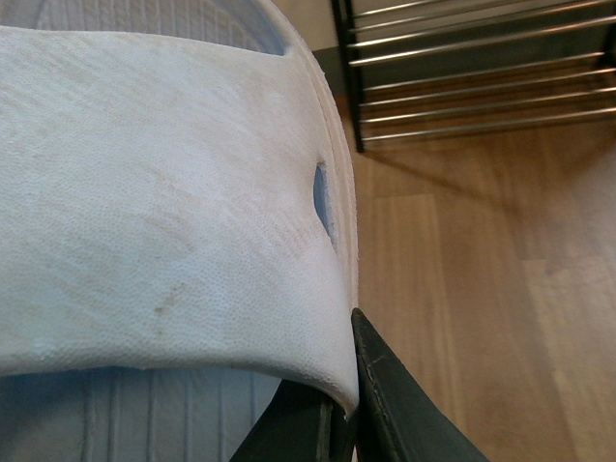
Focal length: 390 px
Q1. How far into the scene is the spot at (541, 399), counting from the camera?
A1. 42.7 cm

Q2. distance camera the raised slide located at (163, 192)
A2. 6.0 cm

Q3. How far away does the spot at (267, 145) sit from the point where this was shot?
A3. 7.4 cm

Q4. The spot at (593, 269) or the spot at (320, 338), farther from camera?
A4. the spot at (593, 269)

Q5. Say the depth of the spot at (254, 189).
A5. 6.7 cm

